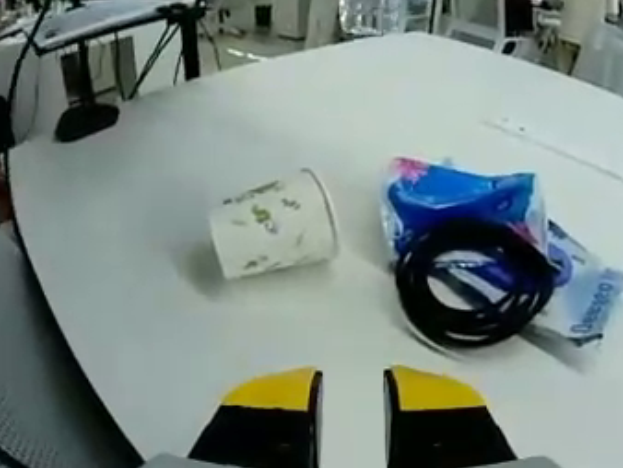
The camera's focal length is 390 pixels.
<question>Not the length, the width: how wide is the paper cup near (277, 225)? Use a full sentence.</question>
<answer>The paper cup near (277, 225) has a width of 0.058 m.</answer>
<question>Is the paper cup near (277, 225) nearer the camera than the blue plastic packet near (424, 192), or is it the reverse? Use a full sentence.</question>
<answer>Comparing the paper cup near (277, 225) and the blue plastic packet near (424, 192), the smaller distance from the camera belongs to the paper cup.</answer>
